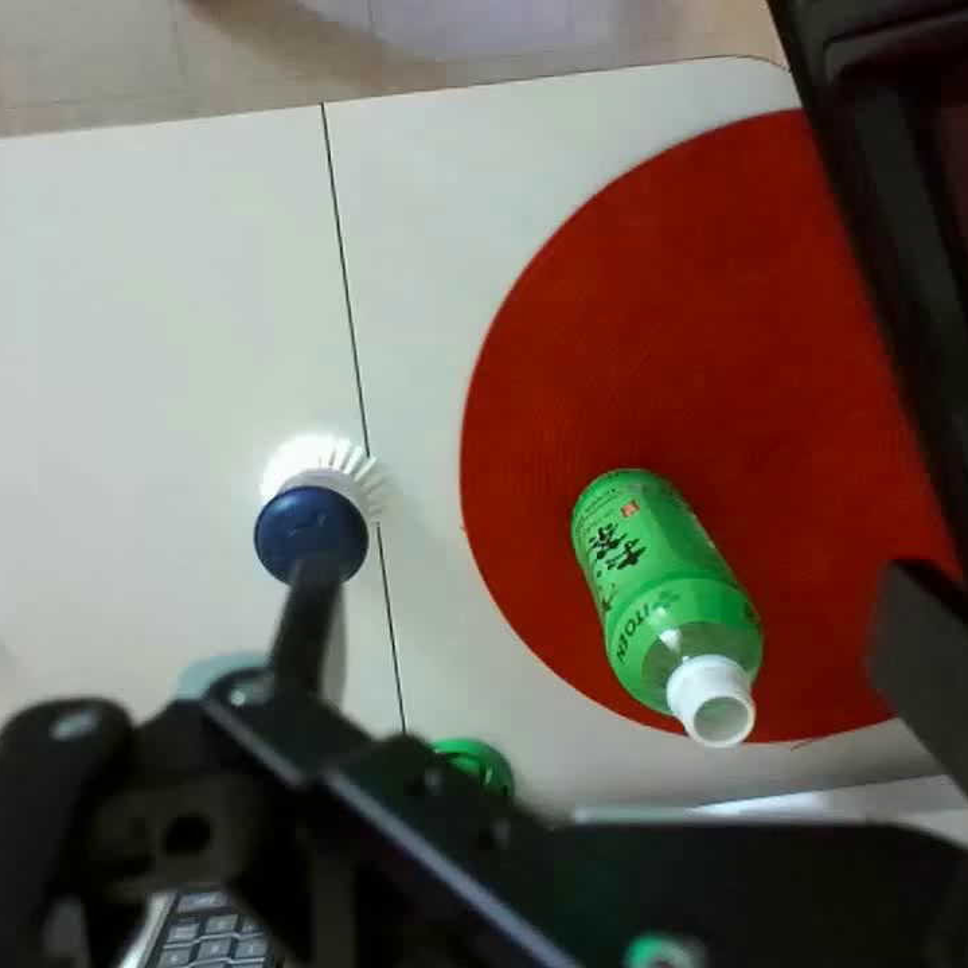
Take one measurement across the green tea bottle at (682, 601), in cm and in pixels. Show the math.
Real size ~ 6.2 cm
Endpoints: (606, 645), (732, 573)
Apparent size = sqrt((732 - 606)**2 + (645 - 573)**2) = 145 px
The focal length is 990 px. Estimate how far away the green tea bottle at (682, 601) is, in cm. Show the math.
Distance from the camera = focal length * real size / apparent size = 990 * 6.2 / 145 = 42.3 cm
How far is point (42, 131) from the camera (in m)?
1.228
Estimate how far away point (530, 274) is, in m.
0.519
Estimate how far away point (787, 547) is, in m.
0.563
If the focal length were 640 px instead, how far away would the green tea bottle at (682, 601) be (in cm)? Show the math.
Distance from the camera = focal length * real size / apparent size = 640 * 6.2 / 145 = 27.4 cm
